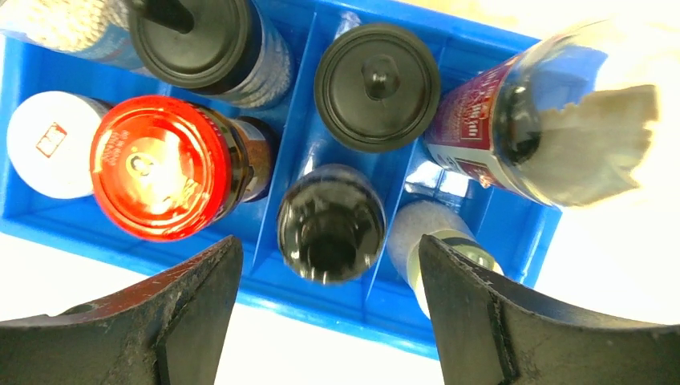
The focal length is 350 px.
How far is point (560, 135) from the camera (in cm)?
10.6
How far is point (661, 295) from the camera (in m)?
0.288
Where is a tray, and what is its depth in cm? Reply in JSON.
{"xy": [366, 308], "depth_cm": 24.2}
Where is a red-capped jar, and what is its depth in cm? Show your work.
Position in the image: (183, 160)
Endpoints: (161, 240), (195, 105)
Apparent size = √((195 − 161)² + (240 − 105)²) = 139 px
Real size ≈ 6.3 cm
Depth = focal length × real size ÷ apparent size = 350 × 6.3 ÷ 139 = 15.9 cm
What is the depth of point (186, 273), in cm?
9.8
